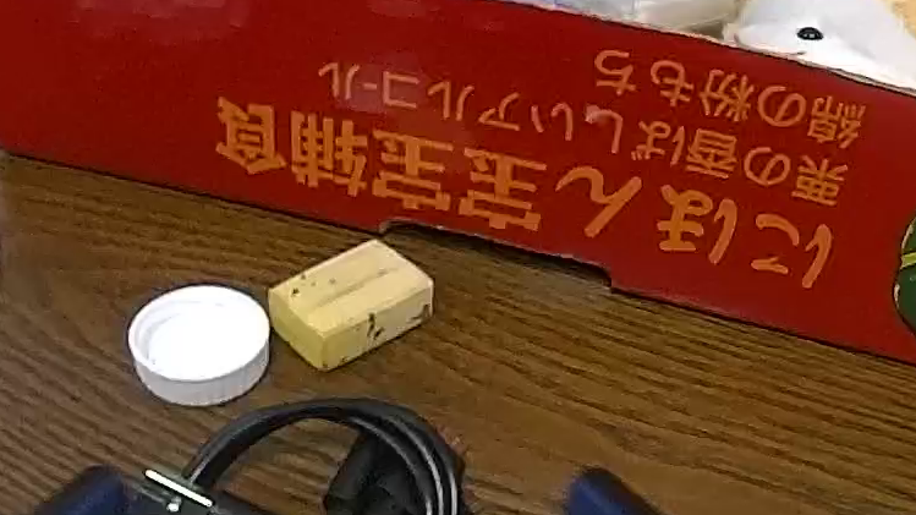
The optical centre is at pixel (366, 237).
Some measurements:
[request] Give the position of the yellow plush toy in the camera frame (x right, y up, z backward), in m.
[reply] (0.124, 0.070, -0.210)
